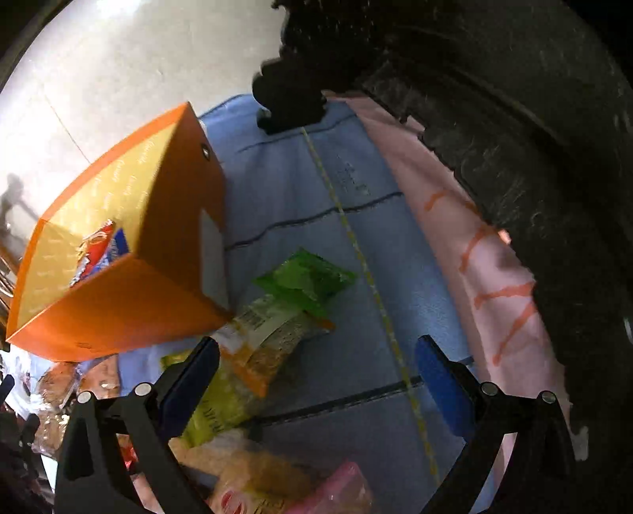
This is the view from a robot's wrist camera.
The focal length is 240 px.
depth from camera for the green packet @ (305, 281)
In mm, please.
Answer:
173 millimetres
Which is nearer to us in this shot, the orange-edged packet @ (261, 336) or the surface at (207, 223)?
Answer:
the orange-edged packet @ (261, 336)
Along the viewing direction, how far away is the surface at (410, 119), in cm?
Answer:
20.8 centimetres
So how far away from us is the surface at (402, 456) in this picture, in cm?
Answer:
12.9 centimetres
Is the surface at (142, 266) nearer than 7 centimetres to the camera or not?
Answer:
nope
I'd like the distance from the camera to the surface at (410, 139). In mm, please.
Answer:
257 millimetres
